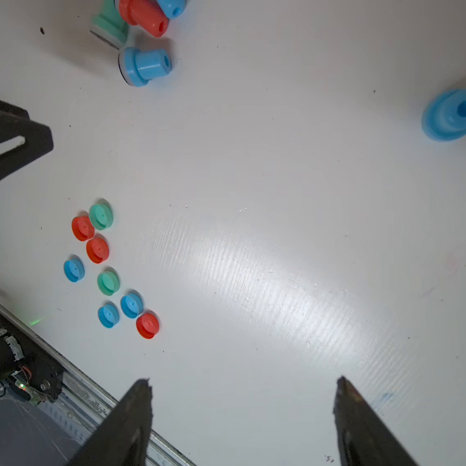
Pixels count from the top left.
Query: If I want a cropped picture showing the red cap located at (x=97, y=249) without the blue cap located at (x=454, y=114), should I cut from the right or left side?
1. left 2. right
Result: 2
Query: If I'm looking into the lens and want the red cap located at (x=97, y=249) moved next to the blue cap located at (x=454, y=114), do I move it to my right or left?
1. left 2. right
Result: 1
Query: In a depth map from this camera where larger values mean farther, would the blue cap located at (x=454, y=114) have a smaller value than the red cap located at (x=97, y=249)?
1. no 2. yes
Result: 2
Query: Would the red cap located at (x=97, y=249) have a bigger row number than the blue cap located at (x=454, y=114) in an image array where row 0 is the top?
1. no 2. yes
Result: 2
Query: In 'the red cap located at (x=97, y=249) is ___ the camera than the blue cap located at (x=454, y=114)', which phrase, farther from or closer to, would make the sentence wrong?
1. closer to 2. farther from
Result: 1
